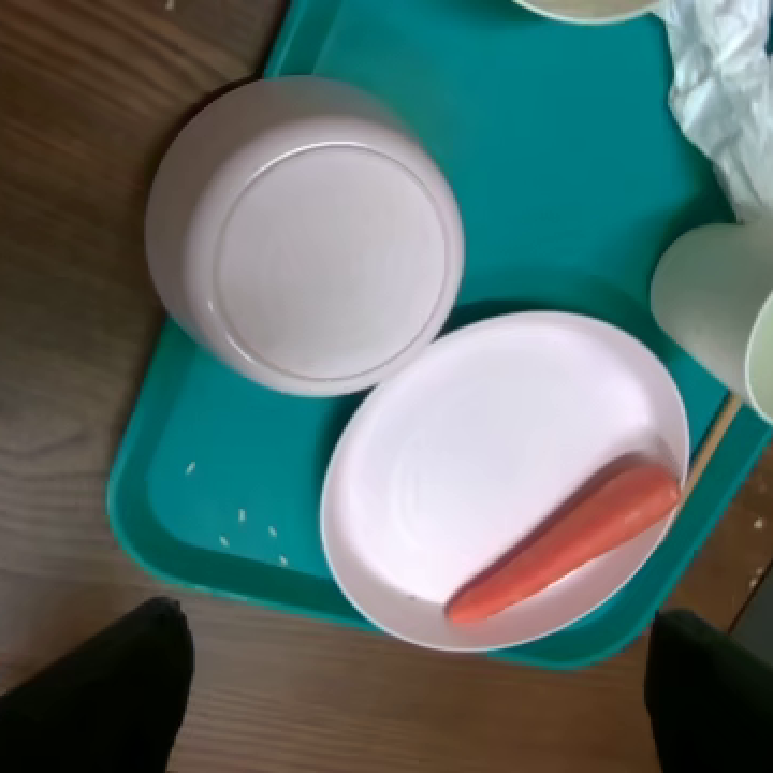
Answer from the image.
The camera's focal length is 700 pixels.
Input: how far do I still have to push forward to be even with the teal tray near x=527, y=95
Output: approximately 0.235 metres
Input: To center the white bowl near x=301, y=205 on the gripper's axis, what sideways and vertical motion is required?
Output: left 0.037 metres; up 0.027 metres
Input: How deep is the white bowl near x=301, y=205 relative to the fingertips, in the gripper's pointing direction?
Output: approximately 0.152 metres
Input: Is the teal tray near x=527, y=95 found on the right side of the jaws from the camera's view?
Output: yes
